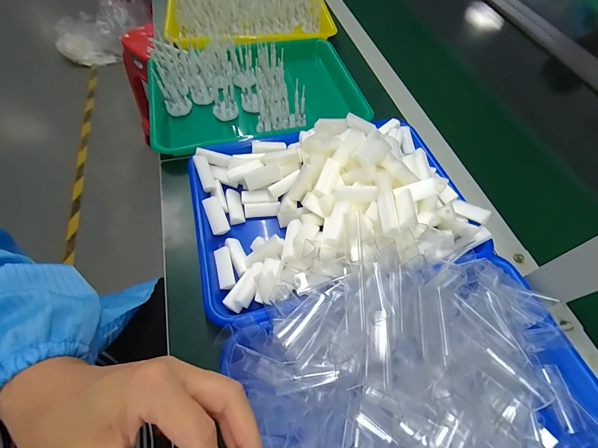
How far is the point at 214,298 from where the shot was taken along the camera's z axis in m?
0.31

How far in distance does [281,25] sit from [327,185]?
44.1 cm

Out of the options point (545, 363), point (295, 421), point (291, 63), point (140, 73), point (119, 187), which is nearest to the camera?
point (295, 421)

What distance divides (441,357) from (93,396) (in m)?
0.27

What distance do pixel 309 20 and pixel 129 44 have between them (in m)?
0.75

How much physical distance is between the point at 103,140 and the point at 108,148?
48 millimetres

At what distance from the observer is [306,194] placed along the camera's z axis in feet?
1.20

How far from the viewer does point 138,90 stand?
1087 mm

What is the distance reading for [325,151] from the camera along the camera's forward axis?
0.37 metres

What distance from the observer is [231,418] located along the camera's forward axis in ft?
0.61

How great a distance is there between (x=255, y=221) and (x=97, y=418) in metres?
0.25

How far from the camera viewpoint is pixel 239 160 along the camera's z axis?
0.39m

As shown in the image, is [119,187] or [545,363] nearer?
[545,363]

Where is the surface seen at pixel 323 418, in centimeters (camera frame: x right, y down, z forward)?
(2.0, 16.1, 24.7)

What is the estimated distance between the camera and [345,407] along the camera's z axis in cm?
25.1

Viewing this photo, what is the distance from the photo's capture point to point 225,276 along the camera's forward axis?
32.2cm

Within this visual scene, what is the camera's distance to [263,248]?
33.0cm

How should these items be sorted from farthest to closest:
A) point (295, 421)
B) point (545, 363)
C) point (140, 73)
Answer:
point (140, 73) → point (545, 363) → point (295, 421)

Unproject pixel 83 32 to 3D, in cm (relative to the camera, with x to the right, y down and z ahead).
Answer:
(-108.9, -97.3, 151.2)

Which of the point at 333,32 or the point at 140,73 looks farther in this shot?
the point at 140,73

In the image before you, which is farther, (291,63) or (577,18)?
(577,18)

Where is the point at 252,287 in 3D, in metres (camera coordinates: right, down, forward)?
(-0.047, 0.064, 0.301)

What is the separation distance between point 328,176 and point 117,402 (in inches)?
11.03
